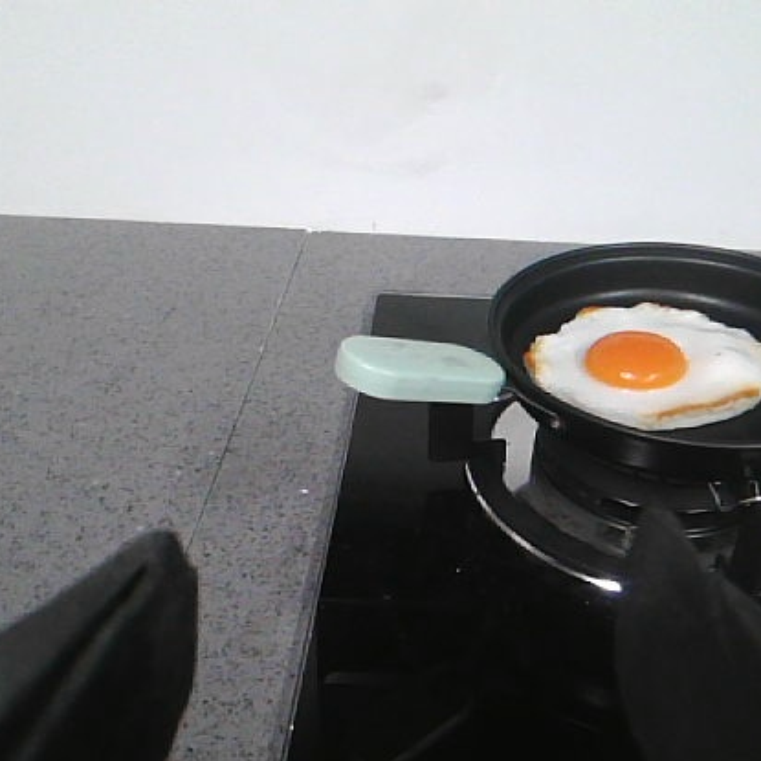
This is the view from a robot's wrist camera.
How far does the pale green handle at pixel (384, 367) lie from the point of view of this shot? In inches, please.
11.8 in.

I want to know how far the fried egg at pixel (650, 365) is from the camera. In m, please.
0.379 m.

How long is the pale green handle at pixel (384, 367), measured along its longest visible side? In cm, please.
6.2 cm.

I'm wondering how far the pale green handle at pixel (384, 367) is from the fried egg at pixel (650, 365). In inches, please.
5.3 in.

